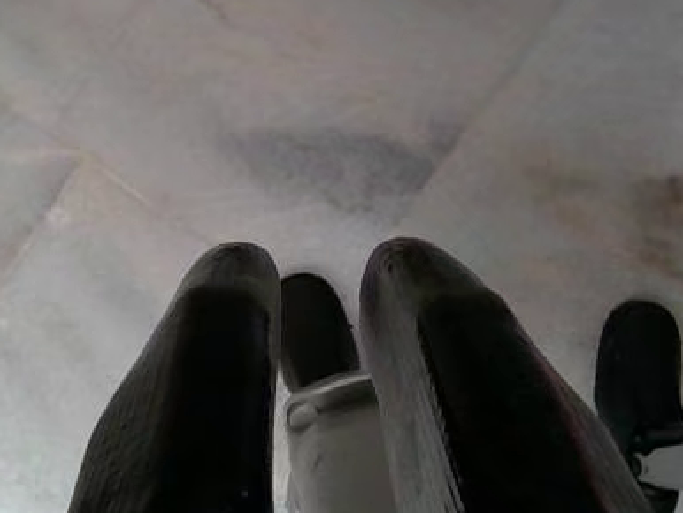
Query: Straight-line distance, the spot at [399, 195] to the spot at [537, 209]? [meters]
Result: 0.127
Query: I'd like the distance from the camera to the spot at [117, 137]. [meters]
Result: 0.651
Query: Estimate the distance that separates the spot at [641, 172] and the spot at [466, 62]. [meters]
Result: 0.190
Query: Estimate the distance between the camera and the spot at [598, 167]. [meters]
Result: 0.684
